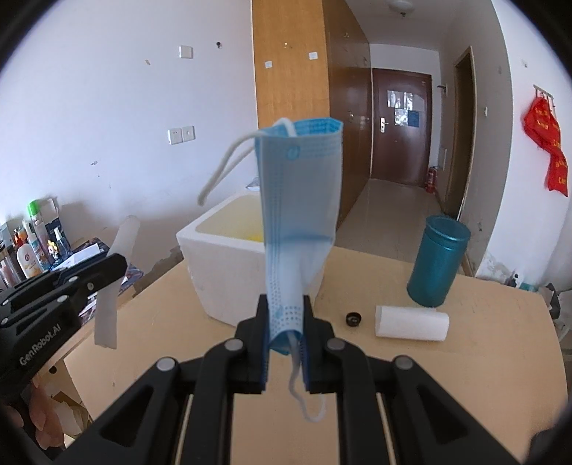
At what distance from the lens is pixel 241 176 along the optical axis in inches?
63.66

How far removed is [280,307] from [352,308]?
0.979 feet

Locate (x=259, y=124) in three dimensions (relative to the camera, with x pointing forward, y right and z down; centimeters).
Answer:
(163.8, -20.7, -86.0)

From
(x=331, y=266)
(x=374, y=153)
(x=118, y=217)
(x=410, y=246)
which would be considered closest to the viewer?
(x=331, y=266)

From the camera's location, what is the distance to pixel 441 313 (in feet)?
0.877

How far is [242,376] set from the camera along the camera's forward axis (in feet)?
0.207

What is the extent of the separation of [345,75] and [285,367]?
6.890 feet

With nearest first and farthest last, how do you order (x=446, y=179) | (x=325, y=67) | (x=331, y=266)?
(x=331, y=266), (x=325, y=67), (x=446, y=179)

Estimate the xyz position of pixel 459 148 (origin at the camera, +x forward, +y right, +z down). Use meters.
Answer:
(1.950, 2.059, -1.033)

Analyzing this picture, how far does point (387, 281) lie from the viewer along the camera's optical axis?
40.5 cm

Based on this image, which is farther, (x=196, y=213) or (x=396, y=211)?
(x=396, y=211)

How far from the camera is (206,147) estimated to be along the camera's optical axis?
1.247 m

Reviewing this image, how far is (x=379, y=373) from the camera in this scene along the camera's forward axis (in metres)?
0.062

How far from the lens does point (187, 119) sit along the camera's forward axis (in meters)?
1.068

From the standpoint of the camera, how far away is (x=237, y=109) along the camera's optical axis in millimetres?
1392

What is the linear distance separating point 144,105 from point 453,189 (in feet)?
10.178

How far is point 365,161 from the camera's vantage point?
305.2 centimetres

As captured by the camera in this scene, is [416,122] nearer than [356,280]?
No

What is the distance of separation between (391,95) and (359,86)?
4.146 feet

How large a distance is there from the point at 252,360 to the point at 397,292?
1.252ft

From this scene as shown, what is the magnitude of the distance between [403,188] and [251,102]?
284.1 cm

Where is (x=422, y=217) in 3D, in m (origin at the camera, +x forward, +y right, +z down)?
(2.347, 1.634, -0.194)

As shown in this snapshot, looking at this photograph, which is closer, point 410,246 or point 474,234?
point 474,234
